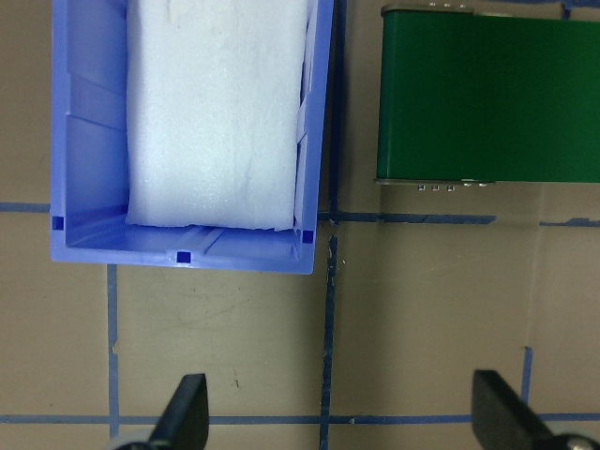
how far till the fingertips are even with the white foam seen at [216, 75]
(in metres)
=> About 0.284 meters.
how far left-right is the white foam seen at [216, 75] relative to the hand
(in metres)
=> 0.099 meters left, more or less.
In the camera on the hand, the white foam seen at [216, 75] is how much up or down from the gripper center line (metres)?
=> Target offset 0.174 meters up.
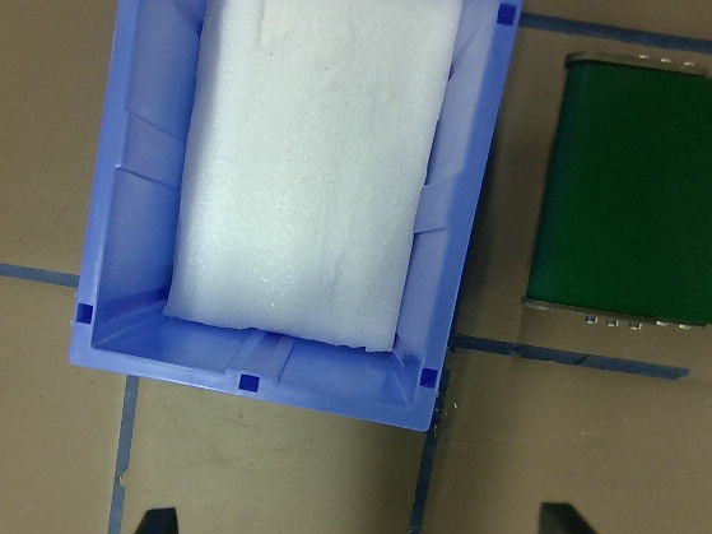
how far till the fingertips are even with the white foam seen at [320, 92]
(in metres)
=> About 0.268 meters.
how far left-right is the white foam seen at [320, 92] relative to the hand
(in metres)
=> 0.006 meters left, more or less.
In the camera on the hand, the white foam seen at [320, 92] is how much up or down from the gripper center line (metres)?
=> Target offset 0.177 meters up.
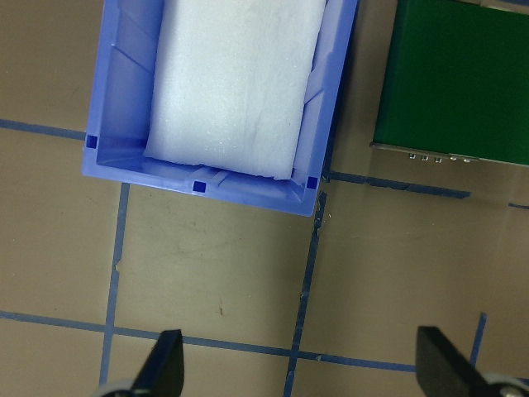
how far till the fingertips are even with the white foam seen at [234, 61]
(in metres)
=> About 0.280 meters.
how far left-right is the white foam seen at [234, 61] relative to the hand
(in metres)
=> 0.050 meters left, more or less.
In the camera on the hand, the white foam seen at [234, 61] is how much up or down from the gripper center line (metres)?
=> Target offset 0.178 meters up.
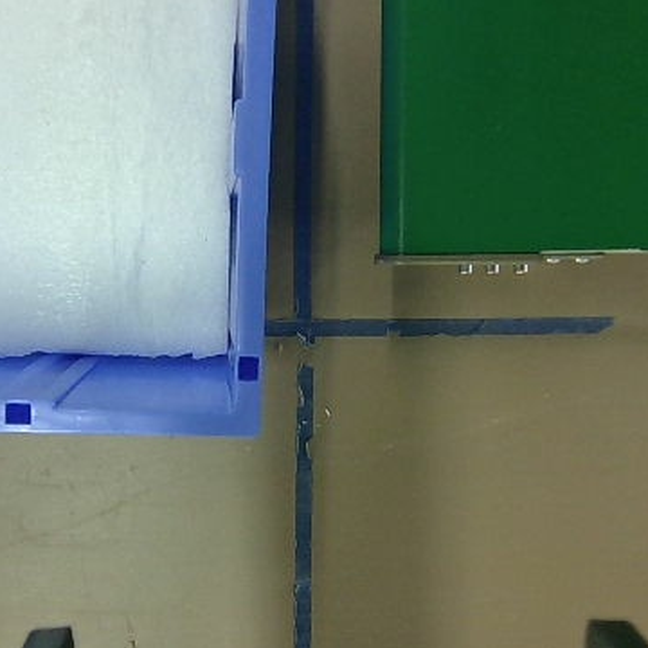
how far till the fingertips are even with the white foam seen at [71, 31]
(in metres)
=> About 0.294 meters.
how far left-right is the white foam seen at [71, 31] relative to the hand
(in metres)
=> 0.112 meters left, more or less.
In the camera on the hand, the white foam seen at [71, 31] is how much up or down from the gripper center line (metres)?
=> Target offset 0.188 meters up.
